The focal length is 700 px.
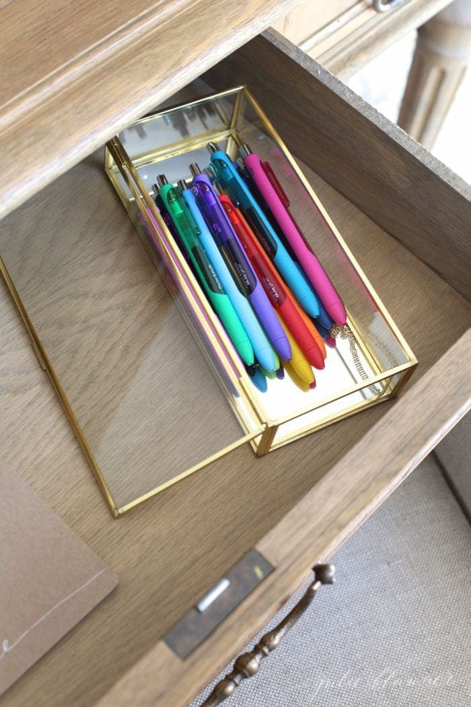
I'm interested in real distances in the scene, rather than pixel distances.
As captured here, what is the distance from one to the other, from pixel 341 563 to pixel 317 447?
333 millimetres

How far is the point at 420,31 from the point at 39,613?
849mm

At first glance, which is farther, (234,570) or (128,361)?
(128,361)

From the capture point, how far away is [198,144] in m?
0.58

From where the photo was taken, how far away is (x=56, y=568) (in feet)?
1.38

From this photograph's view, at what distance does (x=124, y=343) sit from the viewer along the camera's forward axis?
489 millimetres

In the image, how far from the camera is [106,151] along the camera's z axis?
54 centimetres

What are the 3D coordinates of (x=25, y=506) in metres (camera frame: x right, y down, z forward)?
(-0.13, 0.10, 0.44)

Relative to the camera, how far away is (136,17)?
0.38 metres

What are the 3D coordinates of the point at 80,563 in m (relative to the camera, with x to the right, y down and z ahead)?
(-0.09, 0.13, 0.42)

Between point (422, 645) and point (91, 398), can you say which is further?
point (422, 645)

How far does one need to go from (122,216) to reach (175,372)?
0.48 ft

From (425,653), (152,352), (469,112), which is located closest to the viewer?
(152,352)

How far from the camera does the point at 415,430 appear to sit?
385 millimetres

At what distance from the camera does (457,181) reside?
478mm

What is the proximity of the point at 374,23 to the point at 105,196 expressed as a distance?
1.44 ft

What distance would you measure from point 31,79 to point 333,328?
257 millimetres

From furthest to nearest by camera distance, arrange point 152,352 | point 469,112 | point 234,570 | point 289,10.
point 469,112, point 152,352, point 289,10, point 234,570

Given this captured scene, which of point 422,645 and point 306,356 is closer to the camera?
point 306,356

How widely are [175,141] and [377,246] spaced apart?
184 millimetres

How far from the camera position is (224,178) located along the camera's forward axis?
0.54m

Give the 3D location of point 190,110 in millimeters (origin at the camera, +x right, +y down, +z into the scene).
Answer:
(-37, -198, 570)

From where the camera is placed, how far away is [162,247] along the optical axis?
0.49 metres
